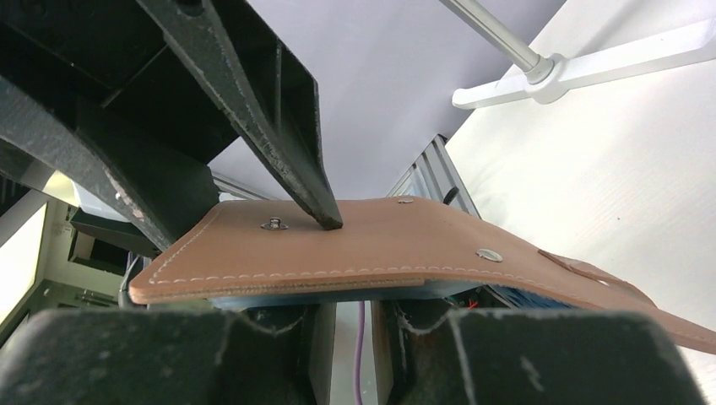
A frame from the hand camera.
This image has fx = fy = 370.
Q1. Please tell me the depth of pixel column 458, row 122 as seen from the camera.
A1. approximately 67 centimetres

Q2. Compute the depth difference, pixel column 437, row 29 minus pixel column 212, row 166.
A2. approximately -12 centimetres

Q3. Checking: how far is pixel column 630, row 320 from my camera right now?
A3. approximately 3 centimetres

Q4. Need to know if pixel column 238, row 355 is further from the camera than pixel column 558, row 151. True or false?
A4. false

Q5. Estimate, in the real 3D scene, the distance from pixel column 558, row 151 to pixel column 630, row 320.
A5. approximately 45 centimetres

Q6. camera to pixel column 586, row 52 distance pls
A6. approximately 44 centimetres

